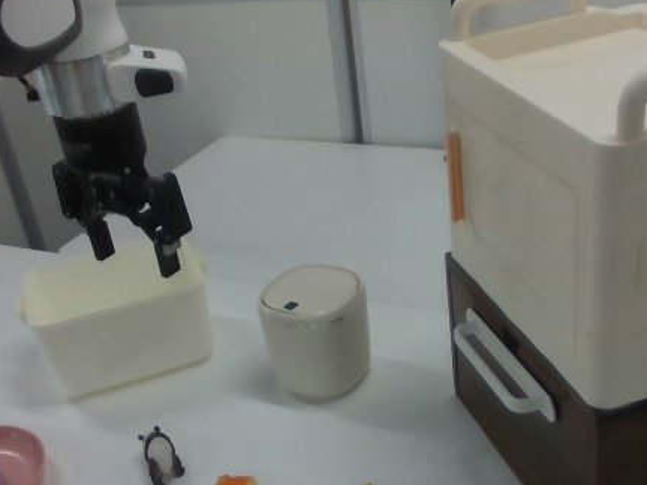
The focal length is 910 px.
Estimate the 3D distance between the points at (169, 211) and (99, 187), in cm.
8.1
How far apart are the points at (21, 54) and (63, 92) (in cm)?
8.7
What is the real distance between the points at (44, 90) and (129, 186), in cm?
11.0
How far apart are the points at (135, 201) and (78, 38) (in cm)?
15.6
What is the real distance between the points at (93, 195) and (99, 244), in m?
0.075
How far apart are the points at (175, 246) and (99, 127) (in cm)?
13.3
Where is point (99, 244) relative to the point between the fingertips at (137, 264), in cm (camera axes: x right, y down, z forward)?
-4.0, -2.1, 1.0
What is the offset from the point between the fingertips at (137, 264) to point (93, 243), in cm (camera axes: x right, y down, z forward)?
-4.5, -2.1, 0.4
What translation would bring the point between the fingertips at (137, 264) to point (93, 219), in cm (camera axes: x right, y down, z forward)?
-4.3, -4.5, -0.2
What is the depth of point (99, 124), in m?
0.795
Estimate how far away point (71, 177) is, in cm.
88.9
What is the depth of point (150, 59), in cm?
79.0
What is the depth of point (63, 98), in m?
0.774
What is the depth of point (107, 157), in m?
0.811
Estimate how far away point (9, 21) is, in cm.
66.6
